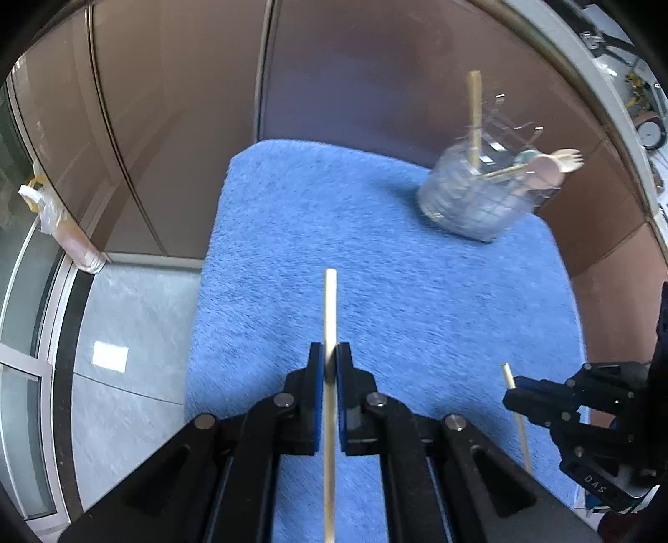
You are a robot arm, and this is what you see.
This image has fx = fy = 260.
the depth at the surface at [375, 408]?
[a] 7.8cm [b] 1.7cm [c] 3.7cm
[a] 7.8cm
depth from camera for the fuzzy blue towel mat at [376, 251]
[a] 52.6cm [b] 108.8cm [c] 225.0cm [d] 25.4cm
[d] 25.4cm
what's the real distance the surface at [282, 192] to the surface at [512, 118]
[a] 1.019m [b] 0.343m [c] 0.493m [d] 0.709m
[b] 0.343m
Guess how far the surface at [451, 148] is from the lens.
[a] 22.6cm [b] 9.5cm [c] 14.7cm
[a] 22.6cm
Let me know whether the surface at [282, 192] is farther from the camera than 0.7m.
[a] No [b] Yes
[a] No
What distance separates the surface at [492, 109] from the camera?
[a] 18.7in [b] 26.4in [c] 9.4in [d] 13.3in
[c] 9.4in
